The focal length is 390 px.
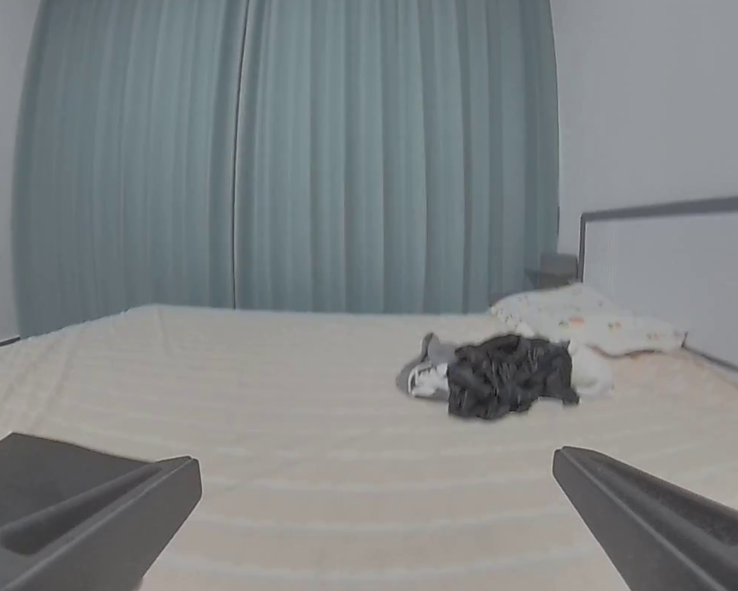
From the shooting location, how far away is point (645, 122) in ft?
3.604

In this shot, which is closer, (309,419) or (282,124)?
(309,419)

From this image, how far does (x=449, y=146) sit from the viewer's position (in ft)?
6.036

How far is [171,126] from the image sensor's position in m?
1.851

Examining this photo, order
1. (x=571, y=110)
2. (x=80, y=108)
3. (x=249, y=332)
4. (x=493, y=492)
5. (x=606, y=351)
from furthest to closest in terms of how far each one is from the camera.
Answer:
(x=80, y=108), (x=571, y=110), (x=249, y=332), (x=606, y=351), (x=493, y=492)

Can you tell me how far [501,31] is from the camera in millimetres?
1734

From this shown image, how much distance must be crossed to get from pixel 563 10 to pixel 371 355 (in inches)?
76.92

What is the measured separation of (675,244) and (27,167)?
333.2 centimetres

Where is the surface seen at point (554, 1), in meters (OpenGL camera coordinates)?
(1.009, 1.559, -1.625)

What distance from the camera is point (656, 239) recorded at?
3.566 feet

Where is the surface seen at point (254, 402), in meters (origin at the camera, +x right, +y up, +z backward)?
(-0.223, -0.210, -0.735)

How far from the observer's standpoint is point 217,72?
180.3cm

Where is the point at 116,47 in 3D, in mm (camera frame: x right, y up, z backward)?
(-1516, 1452, -1780)

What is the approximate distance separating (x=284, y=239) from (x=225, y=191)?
16.00 inches

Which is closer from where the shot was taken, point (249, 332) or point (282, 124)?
point (249, 332)

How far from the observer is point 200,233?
1.935 meters

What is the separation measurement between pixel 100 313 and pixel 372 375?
1.936 meters

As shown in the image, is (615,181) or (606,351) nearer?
(606,351)

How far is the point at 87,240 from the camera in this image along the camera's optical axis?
1.953 m

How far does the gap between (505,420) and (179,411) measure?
59.4 cm

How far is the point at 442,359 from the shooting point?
2.605 feet

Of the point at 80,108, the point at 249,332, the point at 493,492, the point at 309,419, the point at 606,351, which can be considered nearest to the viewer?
the point at 493,492

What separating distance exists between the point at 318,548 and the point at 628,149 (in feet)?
5.115
